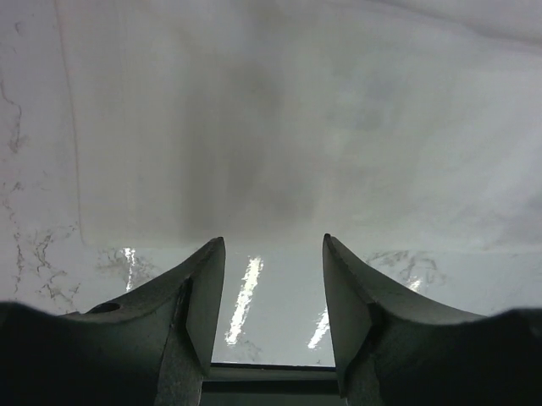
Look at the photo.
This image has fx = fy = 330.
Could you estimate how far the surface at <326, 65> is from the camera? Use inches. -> That's 5 inches.
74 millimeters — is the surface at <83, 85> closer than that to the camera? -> no
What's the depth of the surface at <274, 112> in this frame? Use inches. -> The depth is 6 inches.
